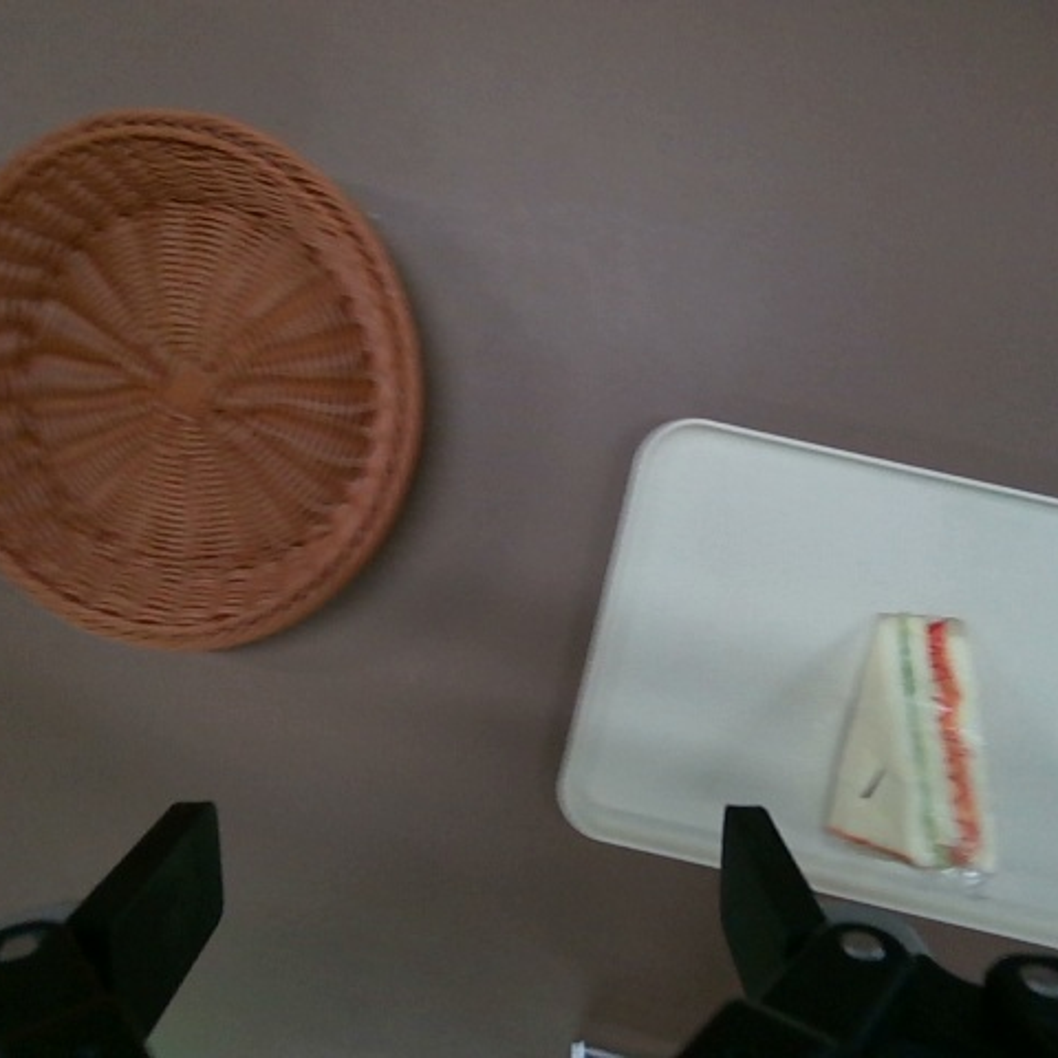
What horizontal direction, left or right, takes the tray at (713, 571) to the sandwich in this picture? right
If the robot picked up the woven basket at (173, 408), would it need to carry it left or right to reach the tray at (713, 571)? right
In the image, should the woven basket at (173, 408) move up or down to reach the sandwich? down
